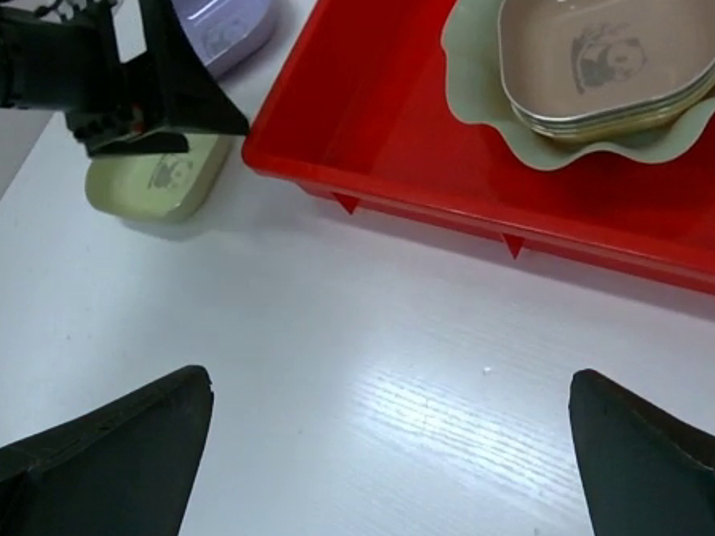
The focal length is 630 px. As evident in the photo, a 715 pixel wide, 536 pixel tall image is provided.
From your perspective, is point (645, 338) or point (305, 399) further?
point (305, 399)

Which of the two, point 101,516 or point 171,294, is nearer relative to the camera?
point 101,516

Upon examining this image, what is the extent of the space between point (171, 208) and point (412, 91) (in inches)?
9.31

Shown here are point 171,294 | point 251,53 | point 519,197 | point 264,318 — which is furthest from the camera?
point 251,53

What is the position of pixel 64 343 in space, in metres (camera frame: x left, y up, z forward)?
(0.273, -0.072, 0.605)

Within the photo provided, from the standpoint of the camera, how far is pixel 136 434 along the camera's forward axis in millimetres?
112

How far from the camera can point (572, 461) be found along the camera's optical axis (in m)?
0.373

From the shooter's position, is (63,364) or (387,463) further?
(63,364)

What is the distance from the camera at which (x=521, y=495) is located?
37.8cm

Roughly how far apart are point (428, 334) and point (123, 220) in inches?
13.77

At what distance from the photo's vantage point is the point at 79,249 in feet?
2.129

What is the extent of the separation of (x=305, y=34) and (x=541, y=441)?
1.180 ft

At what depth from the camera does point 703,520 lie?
76 millimetres

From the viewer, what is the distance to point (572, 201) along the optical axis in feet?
1.441

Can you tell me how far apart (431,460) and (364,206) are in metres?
0.205

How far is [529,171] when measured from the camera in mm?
463

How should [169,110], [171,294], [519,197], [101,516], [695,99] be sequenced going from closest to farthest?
[101,516] → [695,99] → [169,110] → [519,197] → [171,294]

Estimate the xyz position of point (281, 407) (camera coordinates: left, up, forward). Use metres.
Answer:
(0.057, -0.106, 0.477)

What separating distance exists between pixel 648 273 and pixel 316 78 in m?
0.300

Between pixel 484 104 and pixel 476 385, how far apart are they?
195mm

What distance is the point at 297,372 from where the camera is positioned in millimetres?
483

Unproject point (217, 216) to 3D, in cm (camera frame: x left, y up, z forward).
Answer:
(12.6, 4.6, 58.5)

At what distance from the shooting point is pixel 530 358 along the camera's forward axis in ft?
1.345
